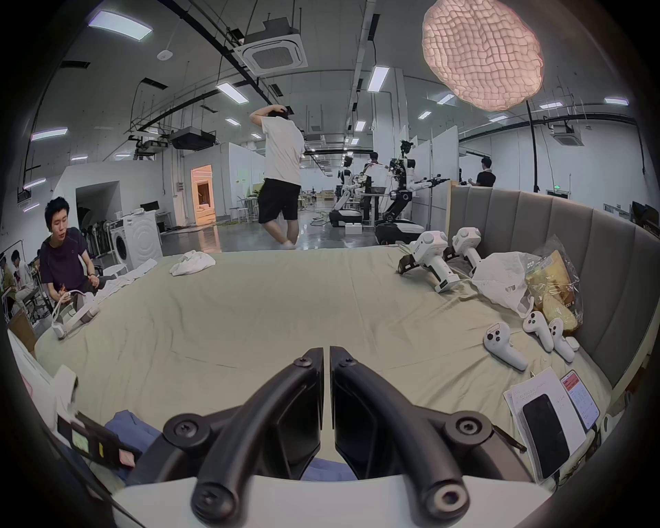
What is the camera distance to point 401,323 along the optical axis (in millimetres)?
437

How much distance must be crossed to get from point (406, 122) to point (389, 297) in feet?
20.99

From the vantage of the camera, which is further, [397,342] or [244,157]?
[244,157]

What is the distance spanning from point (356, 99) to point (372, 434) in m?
7.53

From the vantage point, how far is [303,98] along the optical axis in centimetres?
517.0

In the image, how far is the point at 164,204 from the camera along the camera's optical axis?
5.31m

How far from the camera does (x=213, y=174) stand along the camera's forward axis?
19.035 feet

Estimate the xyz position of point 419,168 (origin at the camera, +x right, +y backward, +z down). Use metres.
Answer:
(1.776, -3.352, -1.925)

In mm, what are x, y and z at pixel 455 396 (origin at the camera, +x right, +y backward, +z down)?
(210, -234, 221)

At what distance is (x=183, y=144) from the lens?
183.27 inches

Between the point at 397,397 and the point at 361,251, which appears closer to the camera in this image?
the point at 397,397

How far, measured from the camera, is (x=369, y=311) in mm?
493

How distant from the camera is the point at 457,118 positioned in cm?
498.3

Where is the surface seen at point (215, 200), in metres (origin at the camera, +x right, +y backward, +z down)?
(-4.212, -6.125, -2.355)

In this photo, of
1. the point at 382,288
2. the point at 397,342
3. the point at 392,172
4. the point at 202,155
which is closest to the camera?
the point at 397,342

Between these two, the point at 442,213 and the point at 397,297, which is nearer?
the point at 397,297

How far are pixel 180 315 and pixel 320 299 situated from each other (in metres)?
0.43

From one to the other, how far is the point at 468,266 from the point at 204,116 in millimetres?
8292

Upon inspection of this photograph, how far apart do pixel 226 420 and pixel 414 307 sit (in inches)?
20.75

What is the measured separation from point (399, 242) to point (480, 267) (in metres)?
2.04

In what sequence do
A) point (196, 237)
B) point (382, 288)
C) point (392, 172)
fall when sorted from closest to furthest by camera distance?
point (382, 288) → point (392, 172) → point (196, 237)

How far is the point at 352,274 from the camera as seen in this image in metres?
0.71

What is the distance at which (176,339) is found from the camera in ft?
1.18
